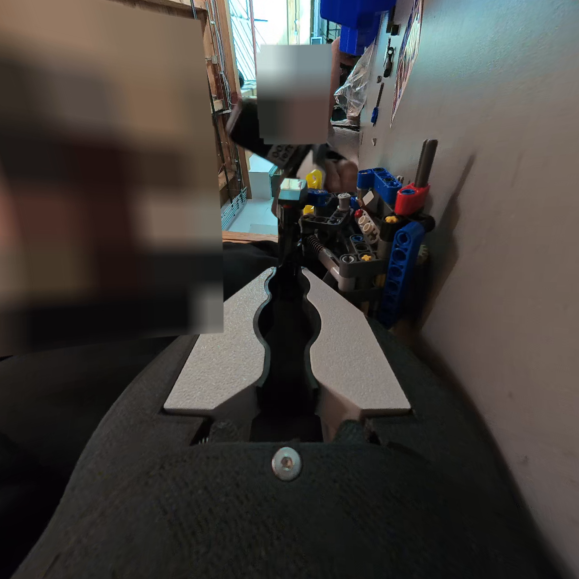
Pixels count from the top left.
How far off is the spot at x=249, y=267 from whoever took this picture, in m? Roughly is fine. Maybe 0.38 meters.
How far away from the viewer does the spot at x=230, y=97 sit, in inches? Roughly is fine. It's about 181 inches away.
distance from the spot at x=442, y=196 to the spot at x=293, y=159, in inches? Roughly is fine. My estimate is 9 inches.
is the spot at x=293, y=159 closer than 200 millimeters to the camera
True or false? false
